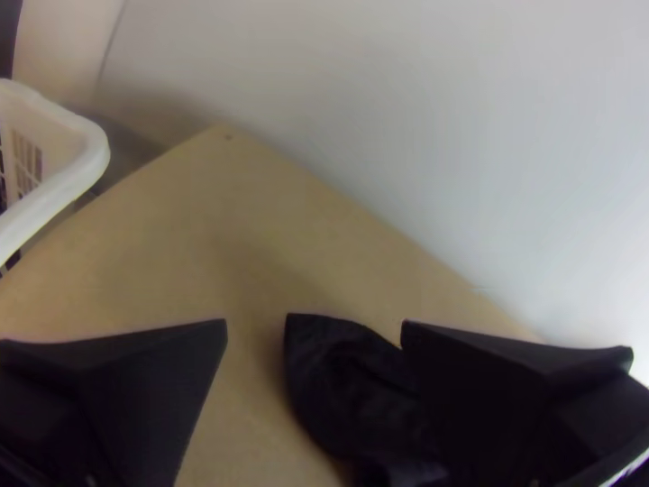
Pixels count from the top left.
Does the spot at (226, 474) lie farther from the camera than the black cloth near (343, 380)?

No.

